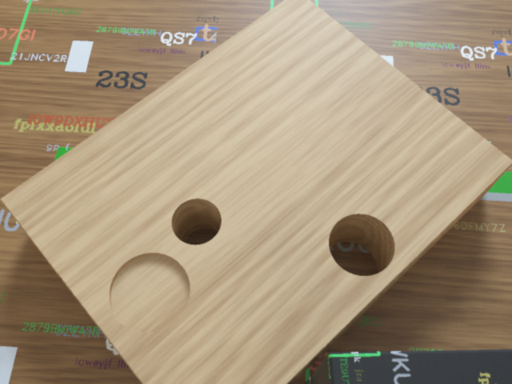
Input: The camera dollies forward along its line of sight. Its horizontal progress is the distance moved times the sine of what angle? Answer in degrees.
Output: around 25°
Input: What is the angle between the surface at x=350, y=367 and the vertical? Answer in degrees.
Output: around 90°
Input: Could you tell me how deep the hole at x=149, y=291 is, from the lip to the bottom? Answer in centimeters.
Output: around 0.3 centimetres
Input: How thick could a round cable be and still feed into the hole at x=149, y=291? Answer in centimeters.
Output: around 3.6 centimetres
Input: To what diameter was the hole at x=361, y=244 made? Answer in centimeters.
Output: around 3.1 centimetres
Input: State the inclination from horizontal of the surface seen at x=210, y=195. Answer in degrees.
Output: around 0°
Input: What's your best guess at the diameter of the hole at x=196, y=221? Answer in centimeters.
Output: around 2.4 centimetres
